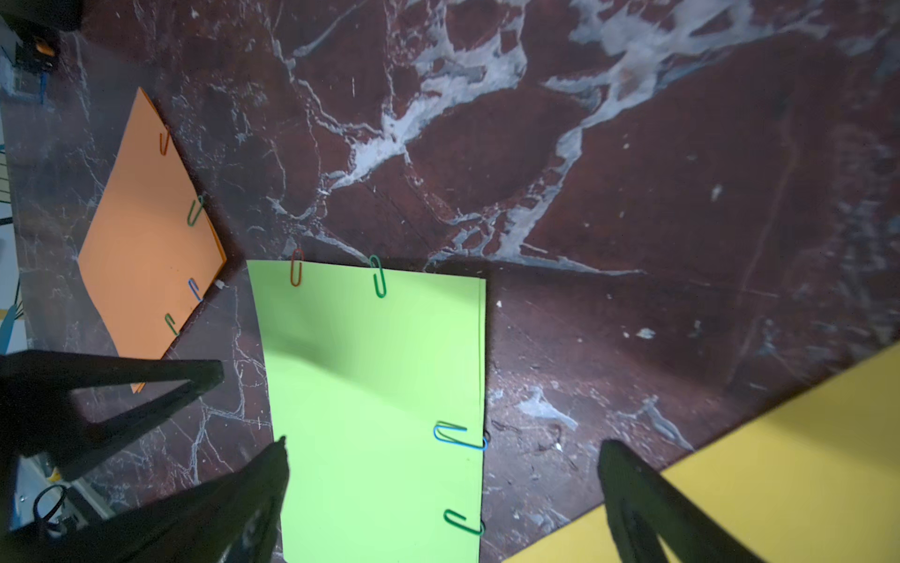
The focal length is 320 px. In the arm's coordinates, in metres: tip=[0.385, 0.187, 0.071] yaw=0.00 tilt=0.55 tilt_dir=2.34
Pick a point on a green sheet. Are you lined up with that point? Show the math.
Green sheet: at (373, 366)
Where the gripper would land: (493, 383)
Error right in the picture ≈ -0.069 m
Error up in the picture ≈ -0.003 m
Picture right, in the arm's axes = (cos(yaw), sin(yaw)) = (cos(0.00), sin(0.00)) = (1.000, 0.000)
Picture up, in the arm's axes = (-sin(yaw), cos(yaw)) = (0.000, 1.000)
Move = error right · picture right + error up · picture up = -0.069 · (1.000, 0.000) + (-0.003) · (0.000, 1.000) = (-0.069, -0.003) m
Goal = tip + move = (0.385, 0.187) + (-0.069, -0.003) = (0.316, 0.184) m
Length of the move = √((-0.069)² + (-0.003)²) = 0.069 m
Lined up (within 0.02 m)? 0.069 ≥ 0.02, so no
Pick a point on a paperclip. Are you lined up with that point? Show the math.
Paperclip: at (448, 511)
Where the gripper would land: (493, 383)
Error right in the picture ≈ -0.024 m
Error up in the picture ≈ -0.071 m
Picture right, in the arm's axes = (cos(yaw), sin(yaw)) = (cos(0.00), sin(0.00)) = (1.000, 0.000)
Picture up, in the arm's axes = (-sin(yaw), cos(yaw)) = (0.000, 1.000)
Move = error right · picture right + error up · picture up = -0.024 · (1.000, 0.000) + (-0.071) · (0.000, 1.000) = (-0.024, -0.071) m
Goal = tip + move = (0.385, 0.187) + (-0.024, -0.071) = (0.361, 0.116) m
Length of the move = √((-0.024)² + (-0.071)²) = 0.075 m
Lined up (within 0.02 m)? 0.075 ≥ 0.02, so no
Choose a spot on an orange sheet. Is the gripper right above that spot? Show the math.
Orange sheet: at (142, 254)
Where the gripper would land: (493, 383)
Error right in the picture ≈ -0.303 m
Error up in the picture ≈ 0.053 m
Picture right, in the arm's axes = (cos(yaw), sin(yaw)) = (cos(0.00), sin(0.00)) = (1.000, 0.000)
Picture up, in the arm's axes = (-sin(yaw), cos(yaw)) = (0.000, 1.000)
Move = error right · picture right + error up · picture up = -0.303 · (1.000, 0.000) + 0.053 · (0.000, 1.000) = (-0.303, 0.053) m
Goal = tip + move = (0.385, 0.187) + (-0.303, 0.053) = (0.082, 0.240) m
Length of the move = √((-0.303)² + 0.053²) = 0.308 m
Lined up (within 0.02 m)? 0.308 ≥ 0.02, so no
